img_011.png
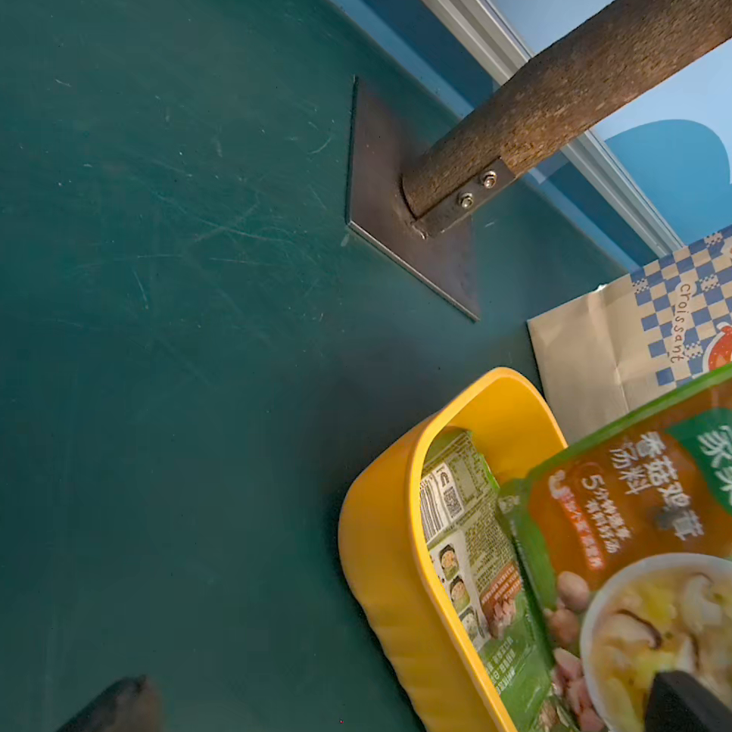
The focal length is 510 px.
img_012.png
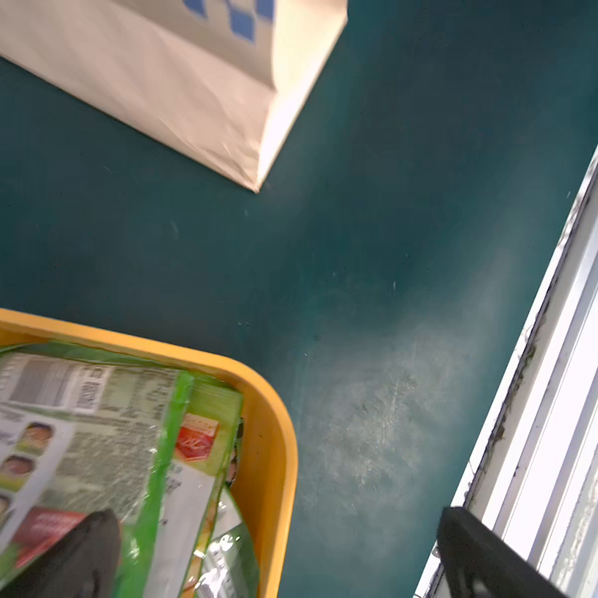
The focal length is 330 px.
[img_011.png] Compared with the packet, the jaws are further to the left in the image.
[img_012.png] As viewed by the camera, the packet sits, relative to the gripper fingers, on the left.
